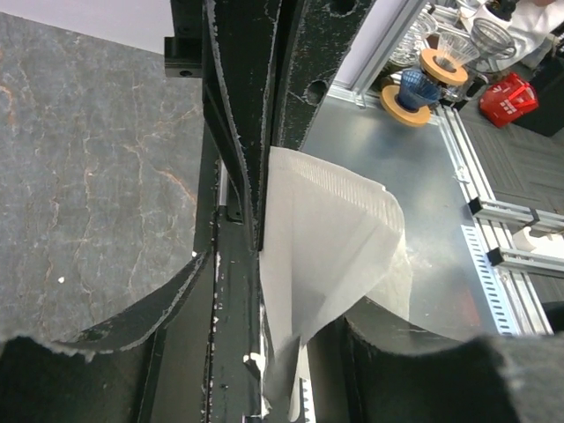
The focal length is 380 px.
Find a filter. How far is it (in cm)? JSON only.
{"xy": [419, 94], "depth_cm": 82.2}
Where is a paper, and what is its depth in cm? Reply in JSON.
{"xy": [313, 282], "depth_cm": 10.7}
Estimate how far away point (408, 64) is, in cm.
84.2
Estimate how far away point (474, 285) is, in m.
0.646
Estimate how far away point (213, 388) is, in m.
0.432
